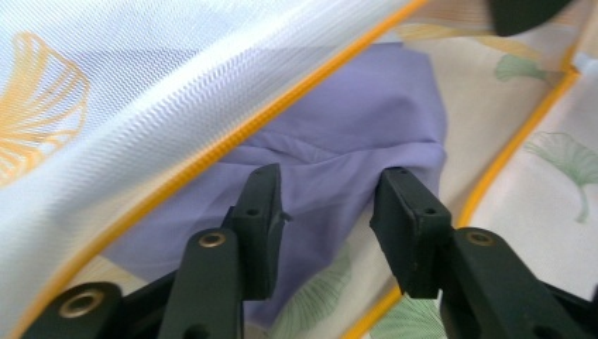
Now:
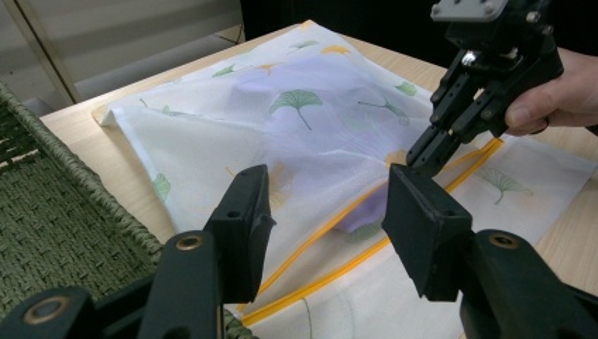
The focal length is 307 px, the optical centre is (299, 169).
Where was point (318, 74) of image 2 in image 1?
out of view
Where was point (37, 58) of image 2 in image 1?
out of view
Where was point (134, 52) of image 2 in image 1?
out of view
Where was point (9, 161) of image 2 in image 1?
out of view
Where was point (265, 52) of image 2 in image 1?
out of view
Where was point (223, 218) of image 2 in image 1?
on the gripper
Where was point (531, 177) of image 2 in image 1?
out of view
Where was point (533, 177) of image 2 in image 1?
out of view
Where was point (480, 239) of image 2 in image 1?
on the gripper
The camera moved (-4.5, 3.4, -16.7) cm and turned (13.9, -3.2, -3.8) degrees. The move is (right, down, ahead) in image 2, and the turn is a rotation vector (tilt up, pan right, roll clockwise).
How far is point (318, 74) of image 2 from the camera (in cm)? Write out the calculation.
Match in image 1: out of view, so can't triangulate
Depth: about 35.5 cm
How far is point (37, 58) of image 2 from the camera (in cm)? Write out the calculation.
Match in image 1: out of view, so can't triangulate
Depth: about 117.1 cm
